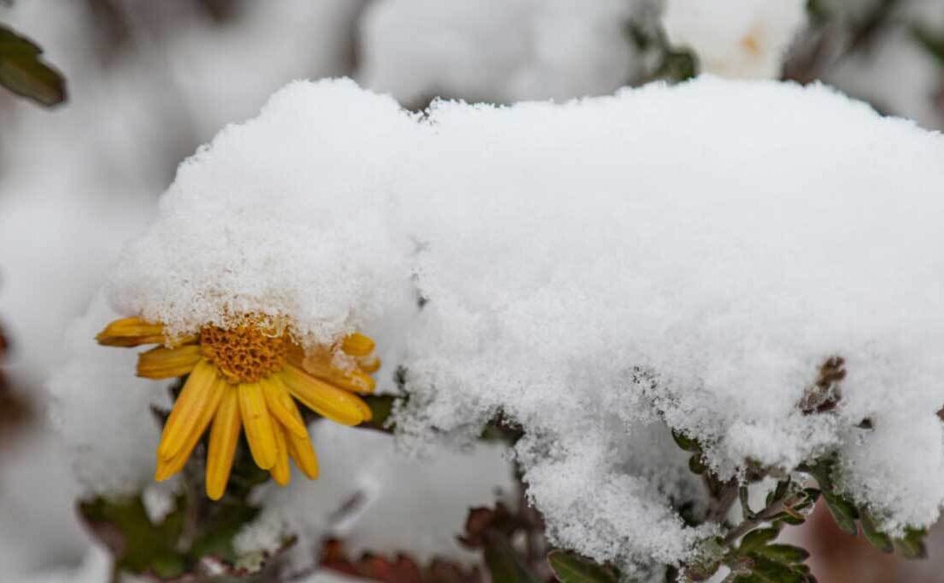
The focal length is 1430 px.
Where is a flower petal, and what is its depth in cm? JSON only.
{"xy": [223, 443], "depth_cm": 23.2}
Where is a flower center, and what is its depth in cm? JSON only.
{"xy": [244, 351], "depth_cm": 23.4}
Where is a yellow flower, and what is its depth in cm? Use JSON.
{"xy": [249, 392], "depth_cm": 23.5}
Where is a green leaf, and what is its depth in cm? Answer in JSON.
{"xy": [137, 536], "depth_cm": 28.5}
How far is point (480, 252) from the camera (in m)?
0.239
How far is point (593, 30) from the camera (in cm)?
36.7
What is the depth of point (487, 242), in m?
0.238
